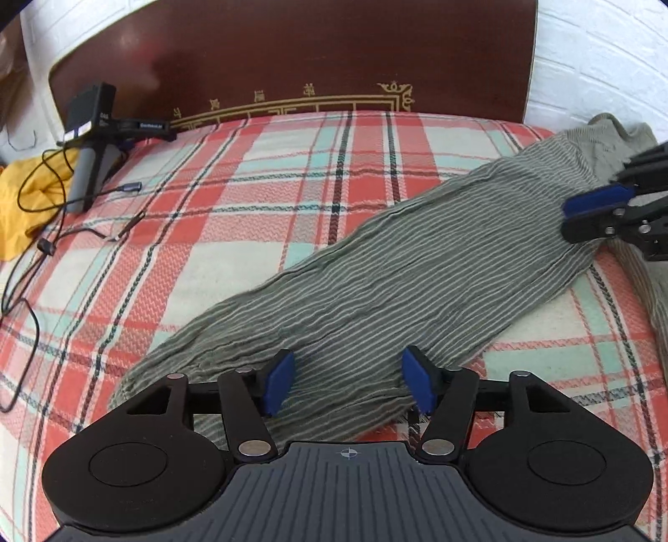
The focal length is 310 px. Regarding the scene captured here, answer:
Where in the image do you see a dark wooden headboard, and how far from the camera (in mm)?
(293, 54), 340 mm

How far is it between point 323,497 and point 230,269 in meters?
0.188

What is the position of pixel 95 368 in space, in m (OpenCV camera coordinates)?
(-0.176, 0.062, 0.158)

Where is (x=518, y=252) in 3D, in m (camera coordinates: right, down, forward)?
(0.123, -0.020, 0.198)

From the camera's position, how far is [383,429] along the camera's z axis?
0.136 metres

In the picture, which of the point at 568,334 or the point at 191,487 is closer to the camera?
the point at 191,487

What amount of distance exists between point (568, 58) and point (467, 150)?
28.2 centimetres

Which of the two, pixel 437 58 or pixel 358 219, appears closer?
pixel 358 219

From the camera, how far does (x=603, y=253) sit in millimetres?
194

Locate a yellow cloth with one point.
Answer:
(25, 200)

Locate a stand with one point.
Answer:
(89,113)

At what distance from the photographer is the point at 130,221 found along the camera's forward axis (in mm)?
262

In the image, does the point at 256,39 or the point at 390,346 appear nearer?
the point at 390,346

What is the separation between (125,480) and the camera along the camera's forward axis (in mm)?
40

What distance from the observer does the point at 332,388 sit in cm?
14.9

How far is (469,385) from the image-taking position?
0.088m

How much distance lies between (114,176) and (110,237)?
0.630ft

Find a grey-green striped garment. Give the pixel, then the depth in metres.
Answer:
(417, 259), 0.200 metres

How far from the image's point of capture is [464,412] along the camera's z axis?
72mm

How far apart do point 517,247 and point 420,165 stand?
127 mm

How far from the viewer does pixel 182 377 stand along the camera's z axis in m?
0.089
